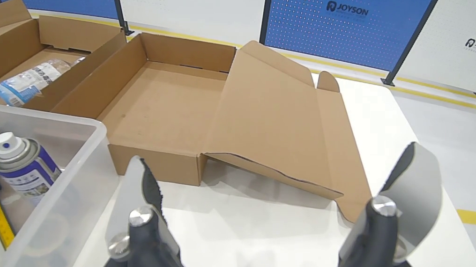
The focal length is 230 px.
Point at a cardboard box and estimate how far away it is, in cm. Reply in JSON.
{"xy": [168, 101], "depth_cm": 43.1}
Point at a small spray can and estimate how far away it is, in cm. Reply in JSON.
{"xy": [22, 161], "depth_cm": 19.4}
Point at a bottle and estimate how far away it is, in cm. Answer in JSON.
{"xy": [51, 68], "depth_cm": 34.5}
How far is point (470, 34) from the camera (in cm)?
209.6
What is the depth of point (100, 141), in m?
0.229
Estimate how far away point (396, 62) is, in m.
2.421
